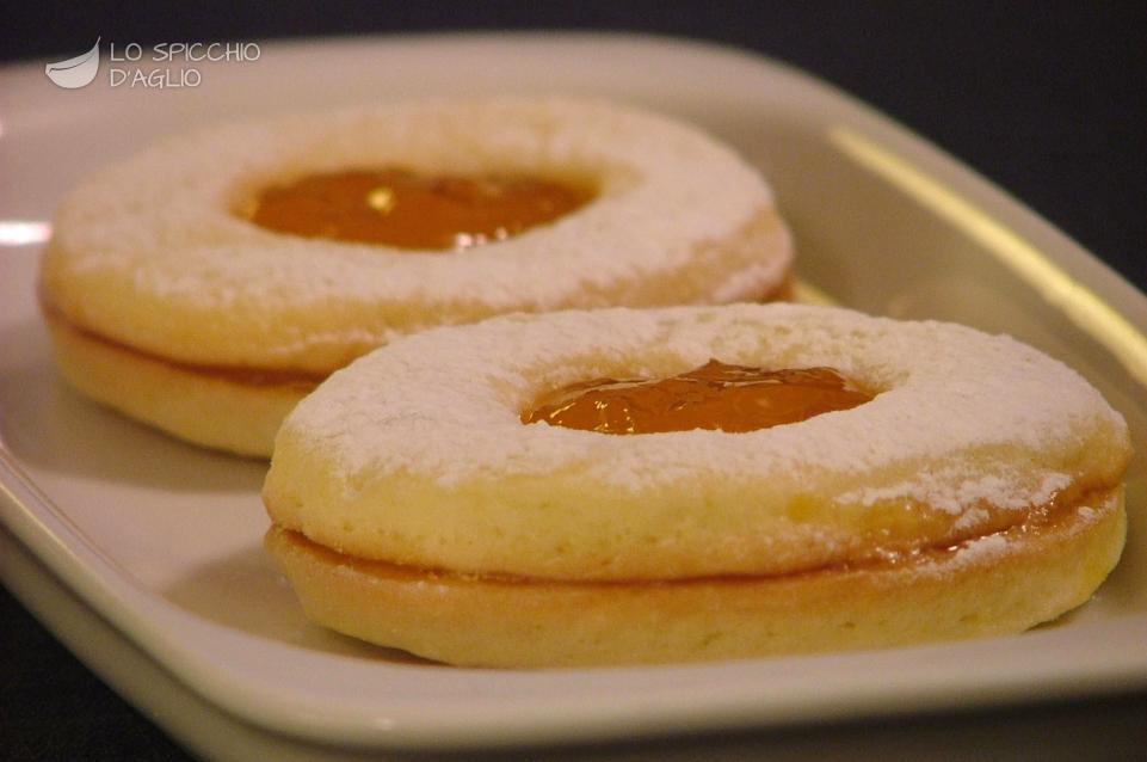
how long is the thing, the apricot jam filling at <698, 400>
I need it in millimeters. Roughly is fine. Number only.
30

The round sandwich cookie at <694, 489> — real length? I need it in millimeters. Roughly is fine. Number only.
70

